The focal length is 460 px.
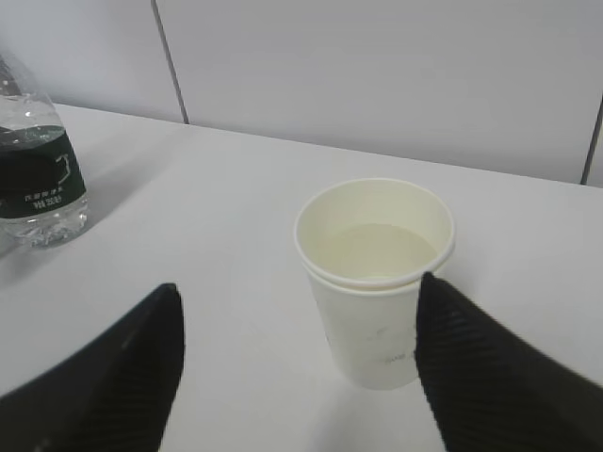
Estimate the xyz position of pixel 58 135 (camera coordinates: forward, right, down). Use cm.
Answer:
(34.7, -18.2, -5.5)

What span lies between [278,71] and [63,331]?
11.31 inches

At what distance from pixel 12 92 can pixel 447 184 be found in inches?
12.95

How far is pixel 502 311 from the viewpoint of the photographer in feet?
0.86

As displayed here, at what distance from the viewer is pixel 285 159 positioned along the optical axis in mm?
437

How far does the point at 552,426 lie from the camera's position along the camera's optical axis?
62 millimetres

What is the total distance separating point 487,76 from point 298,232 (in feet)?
0.76

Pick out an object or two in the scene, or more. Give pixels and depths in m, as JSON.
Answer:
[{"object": "bottle", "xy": [38, 180], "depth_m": 0.336}, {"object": "paper cup", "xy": [377, 283], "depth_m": 0.179}]

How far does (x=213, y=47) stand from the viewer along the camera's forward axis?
0.47 meters

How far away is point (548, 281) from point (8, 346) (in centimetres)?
33.0

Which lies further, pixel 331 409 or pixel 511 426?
pixel 331 409

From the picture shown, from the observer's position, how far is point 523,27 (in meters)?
0.33

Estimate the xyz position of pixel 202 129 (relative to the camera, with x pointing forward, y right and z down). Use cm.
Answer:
(51.9, -11.4, -8.9)

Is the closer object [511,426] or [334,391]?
[511,426]

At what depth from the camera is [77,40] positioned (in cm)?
56.1

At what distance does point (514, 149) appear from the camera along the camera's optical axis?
376 millimetres

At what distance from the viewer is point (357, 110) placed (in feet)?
1.40

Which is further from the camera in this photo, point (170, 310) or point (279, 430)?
point (279, 430)
